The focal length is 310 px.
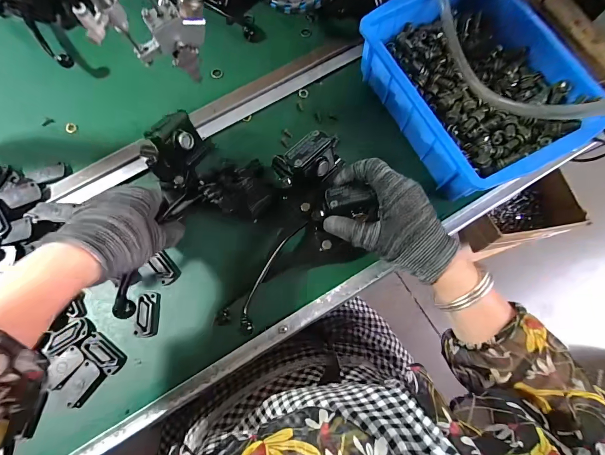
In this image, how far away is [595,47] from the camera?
13.17 inches

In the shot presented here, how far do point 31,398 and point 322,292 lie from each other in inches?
13.00

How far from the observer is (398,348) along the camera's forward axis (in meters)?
0.464

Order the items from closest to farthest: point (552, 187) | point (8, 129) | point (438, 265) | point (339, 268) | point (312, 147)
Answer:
point (438, 265)
point (312, 147)
point (339, 268)
point (8, 129)
point (552, 187)

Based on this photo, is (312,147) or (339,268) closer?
(312,147)

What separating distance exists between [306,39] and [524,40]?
276 millimetres

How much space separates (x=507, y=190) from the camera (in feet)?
1.242

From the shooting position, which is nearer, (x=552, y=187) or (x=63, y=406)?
(x=63, y=406)

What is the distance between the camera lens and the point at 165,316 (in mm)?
351

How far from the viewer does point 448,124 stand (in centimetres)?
35.3

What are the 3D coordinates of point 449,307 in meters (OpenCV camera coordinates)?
(0.139, 0.076, 0.290)

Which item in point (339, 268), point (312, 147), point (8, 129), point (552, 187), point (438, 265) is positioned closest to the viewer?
point (438, 265)

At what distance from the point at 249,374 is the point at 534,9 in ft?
1.810

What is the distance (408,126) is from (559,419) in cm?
32.4

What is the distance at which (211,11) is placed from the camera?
1.432 ft

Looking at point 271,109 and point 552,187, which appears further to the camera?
point 552,187

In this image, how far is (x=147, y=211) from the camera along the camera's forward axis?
0.276 meters

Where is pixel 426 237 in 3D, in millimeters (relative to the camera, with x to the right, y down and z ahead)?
(112, 9, 276)

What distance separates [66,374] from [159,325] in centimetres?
10.5

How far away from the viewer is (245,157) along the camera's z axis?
1.270 ft

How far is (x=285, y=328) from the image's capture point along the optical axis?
343 mm

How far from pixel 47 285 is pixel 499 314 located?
1.184 feet

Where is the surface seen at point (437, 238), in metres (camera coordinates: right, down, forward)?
(0.122, 0.010, 0.278)
